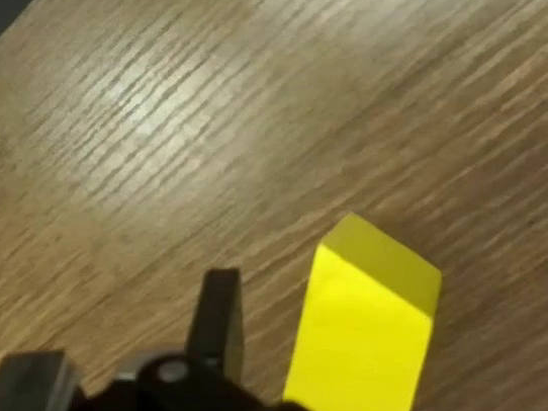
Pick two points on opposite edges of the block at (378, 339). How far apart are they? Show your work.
True size ≈ 2.9 cm
Edges: (299, 318), (427, 353)
Apparent size = √((427 − 299)² + (353 − 318)²) = 133 px
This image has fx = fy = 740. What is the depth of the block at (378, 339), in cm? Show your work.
Distance from the camera = focal length × true size ÷ apparent size = 740 × 2.9 ÷ 133 = 16.1 cm
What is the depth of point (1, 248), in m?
0.226
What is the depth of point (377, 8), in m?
0.190
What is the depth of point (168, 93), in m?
0.206
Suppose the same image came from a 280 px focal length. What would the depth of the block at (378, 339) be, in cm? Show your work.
Distance from the camera = focal length × true size ÷ apparent size = 280 × 2.9 ÷ 133 = 6.1 cm
